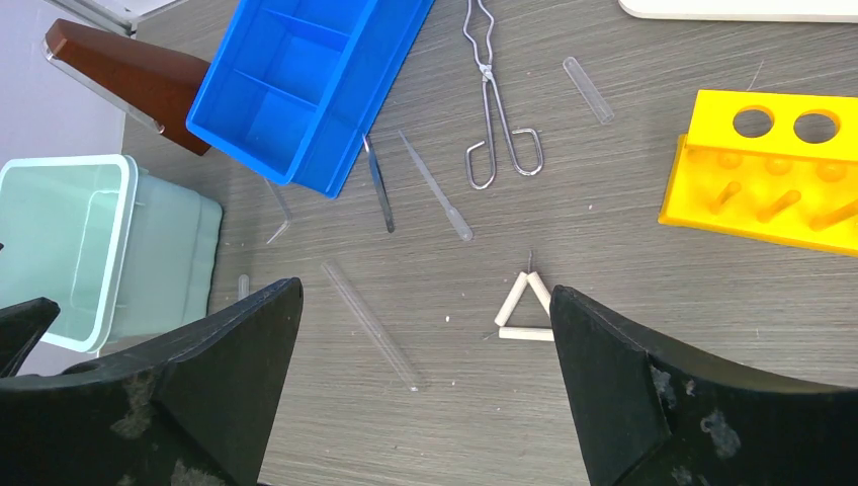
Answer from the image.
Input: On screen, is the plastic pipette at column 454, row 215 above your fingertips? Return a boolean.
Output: true
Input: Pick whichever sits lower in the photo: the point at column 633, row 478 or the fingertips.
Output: the point at column 633, row 478
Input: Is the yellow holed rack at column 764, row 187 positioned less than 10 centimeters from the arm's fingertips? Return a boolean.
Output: false
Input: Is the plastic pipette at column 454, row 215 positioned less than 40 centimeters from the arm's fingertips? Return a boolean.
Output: true
